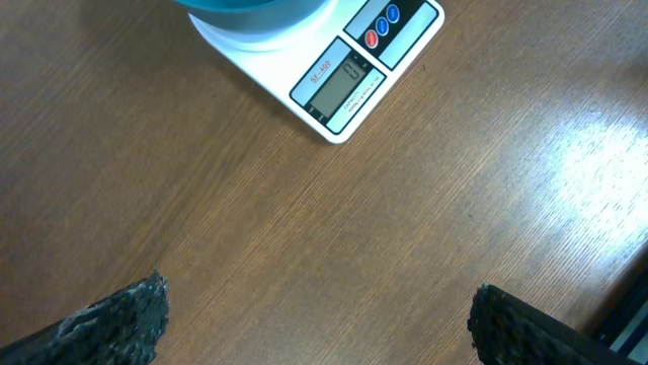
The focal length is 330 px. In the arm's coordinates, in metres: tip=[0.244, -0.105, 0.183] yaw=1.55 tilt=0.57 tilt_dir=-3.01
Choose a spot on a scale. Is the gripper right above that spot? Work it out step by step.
Scale: pixel (339, 78)
Going straight down, the gripper lands at: (344, 244)
Error right in the picture ~ -0.004 m
Error up in the picture ~ 0.143 m
Picture right, in the arm's axes = (cos(yaw), sin(yaw)) = (cos(1.55), sin(1.55)) = (0.021, 1.000)
Picture up, in the arm's axes = (-sin(yaw), cos(yaw)) = (-1.000, 0.021)
Move = error right * picture right + error up * picture up = -0.004 * (0.021, 1.000) + 0.143 * (-1.000, 0.021) = (-0.143, -0.001) m
New position = tip + move = (0.244, -0.105) + (-0.143, -0.001) = (0.101, -0.106) m
Distance to move = sqrt((-0.143)**2 + (-0.001)**2) = 0.143 m
Lined up (within 0.02 m)? 0.143 >= 0.02, so no
